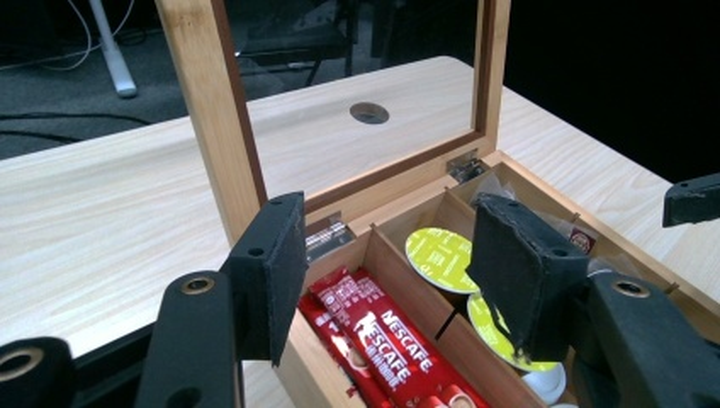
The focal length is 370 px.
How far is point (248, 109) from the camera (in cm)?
17.7
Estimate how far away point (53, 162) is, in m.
0.326
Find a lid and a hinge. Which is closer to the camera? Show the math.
Lid: at (286, 143), depth ≈ 19.7 cm
Hinge: at (331, 233), depth ≈ 21.9 cm
Depths: 19.7 < 21.9
Answer: lid
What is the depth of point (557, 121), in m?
0.518
